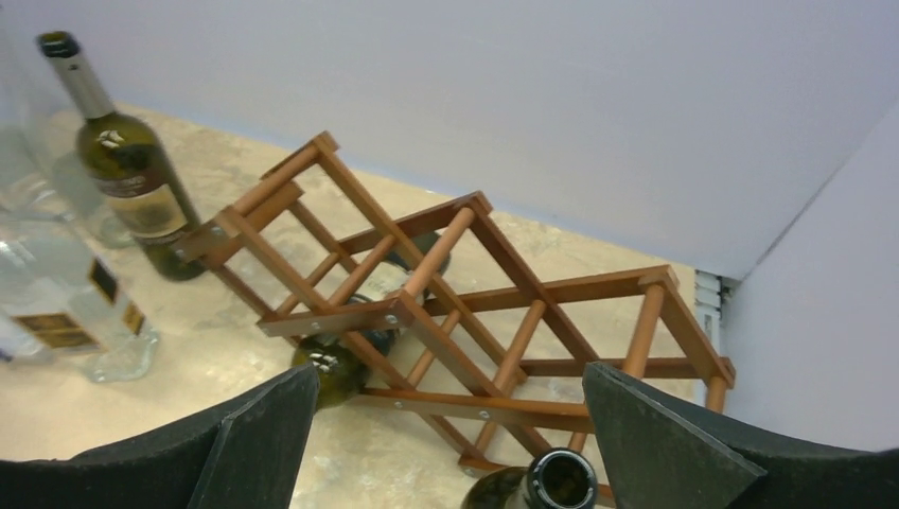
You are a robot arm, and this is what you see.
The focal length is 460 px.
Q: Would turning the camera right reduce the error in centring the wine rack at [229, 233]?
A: no
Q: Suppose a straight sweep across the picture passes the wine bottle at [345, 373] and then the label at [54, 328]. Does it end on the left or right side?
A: left
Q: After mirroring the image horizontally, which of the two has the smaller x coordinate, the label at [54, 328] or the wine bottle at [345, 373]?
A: the wine bottle
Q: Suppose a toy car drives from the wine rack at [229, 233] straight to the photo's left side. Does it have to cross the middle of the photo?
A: no
